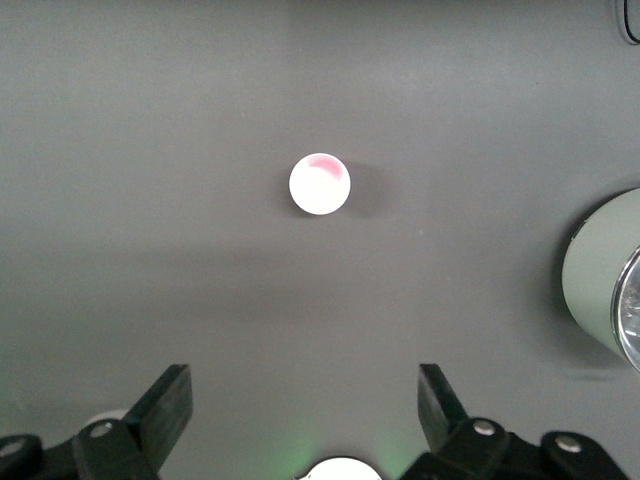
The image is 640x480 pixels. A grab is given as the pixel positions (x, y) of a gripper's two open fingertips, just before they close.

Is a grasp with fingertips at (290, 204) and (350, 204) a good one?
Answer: Yes

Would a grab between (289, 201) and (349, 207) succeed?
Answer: Yes

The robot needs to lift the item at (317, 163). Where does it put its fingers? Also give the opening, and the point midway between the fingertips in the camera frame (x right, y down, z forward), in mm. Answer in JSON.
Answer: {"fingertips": [[289, 173], [351, 169]], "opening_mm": 90, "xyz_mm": [-3, -101, 558]}

